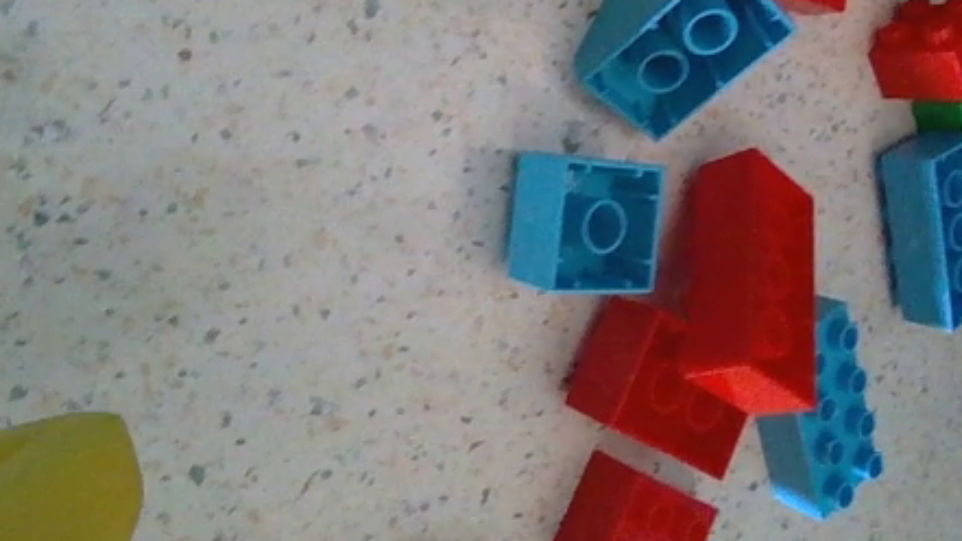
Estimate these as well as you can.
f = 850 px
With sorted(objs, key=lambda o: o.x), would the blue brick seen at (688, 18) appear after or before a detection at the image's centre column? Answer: After
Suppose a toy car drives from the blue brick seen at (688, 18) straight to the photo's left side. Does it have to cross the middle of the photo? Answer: Yes
